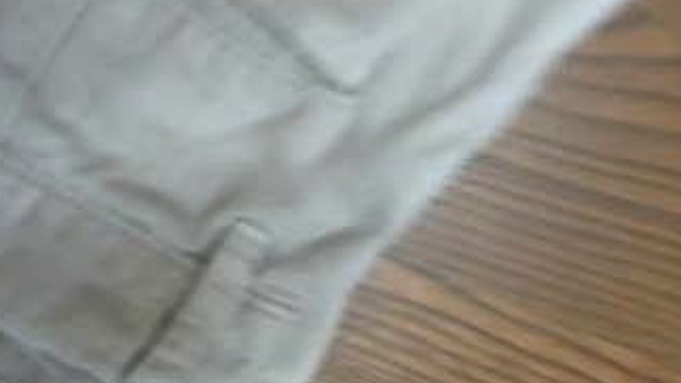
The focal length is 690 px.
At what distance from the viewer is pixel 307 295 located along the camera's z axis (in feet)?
0.770

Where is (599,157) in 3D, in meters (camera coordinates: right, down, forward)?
(0.098, -0.013, 0.249)

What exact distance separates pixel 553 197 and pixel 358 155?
0.248 ft

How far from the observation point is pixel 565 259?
9.92 inches

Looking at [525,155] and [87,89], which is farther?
[525,155]

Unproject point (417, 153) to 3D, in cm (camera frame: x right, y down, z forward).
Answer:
(2.7, -1.3, 23.6)

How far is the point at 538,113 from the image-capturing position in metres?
0.242

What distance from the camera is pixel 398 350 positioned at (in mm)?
244

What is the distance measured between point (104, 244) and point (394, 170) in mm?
94

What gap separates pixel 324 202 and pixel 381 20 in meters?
0.063

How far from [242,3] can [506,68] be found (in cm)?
9.2

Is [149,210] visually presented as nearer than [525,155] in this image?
Yes

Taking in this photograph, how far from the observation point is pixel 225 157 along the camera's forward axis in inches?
8.82

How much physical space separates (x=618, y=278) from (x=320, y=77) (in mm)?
139

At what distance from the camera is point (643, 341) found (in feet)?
0.865

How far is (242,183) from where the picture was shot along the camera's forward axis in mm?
226

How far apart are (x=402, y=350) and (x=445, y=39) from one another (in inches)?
4.33

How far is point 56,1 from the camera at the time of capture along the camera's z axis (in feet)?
0.689

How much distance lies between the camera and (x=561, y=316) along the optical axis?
25.5 centimetres

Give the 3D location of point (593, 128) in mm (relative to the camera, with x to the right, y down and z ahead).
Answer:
(94, -24, 247)
